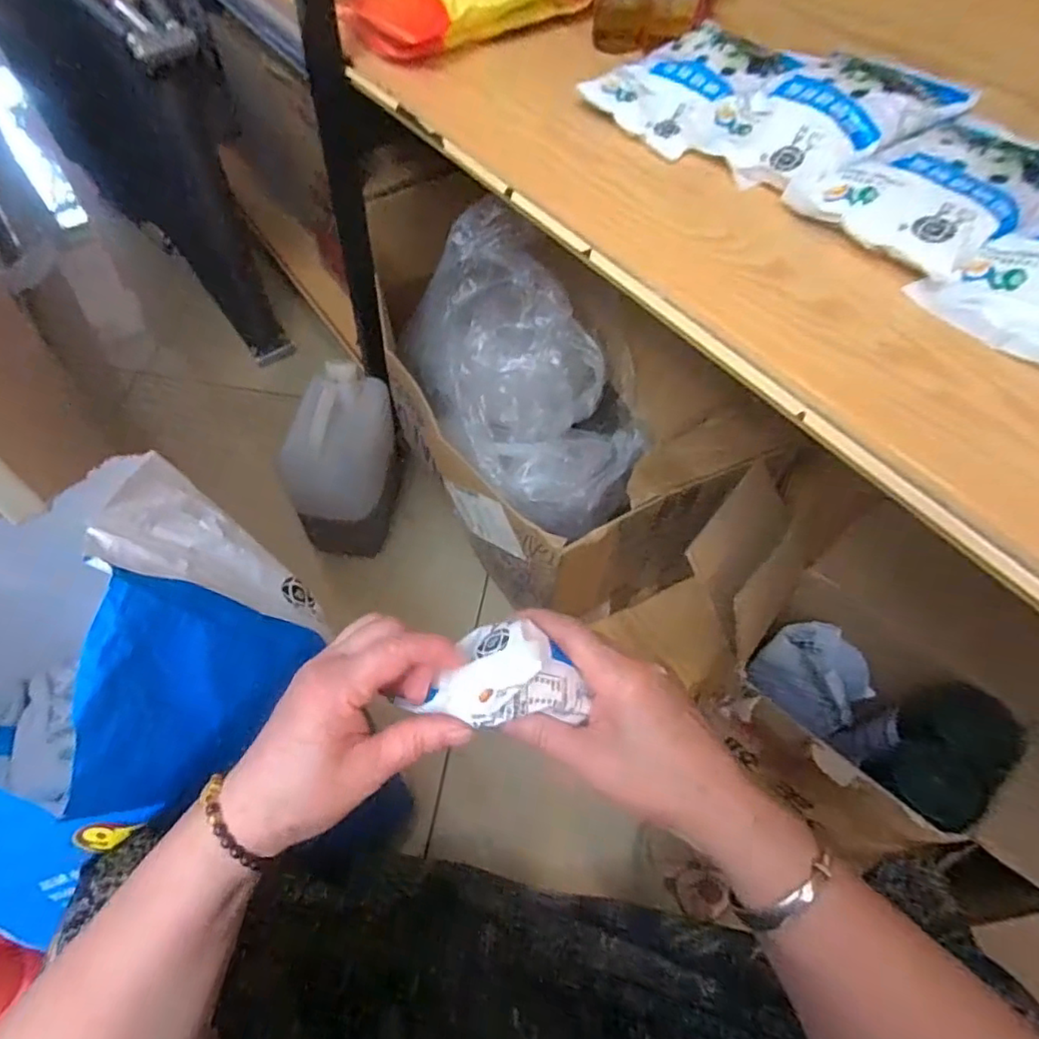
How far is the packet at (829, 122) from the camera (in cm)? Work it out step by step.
Opposite edges: (737, 182), (957, 85)
Actual span: about 17.9 cm
Span in the image = sqrt((957 - 737)^2 + (182 - 85)^2) = 240 px
Focal length: about 600 px
Depth = focal length * actual span / span in the image = 600 * 17.9 / 240 = 44.8 cm
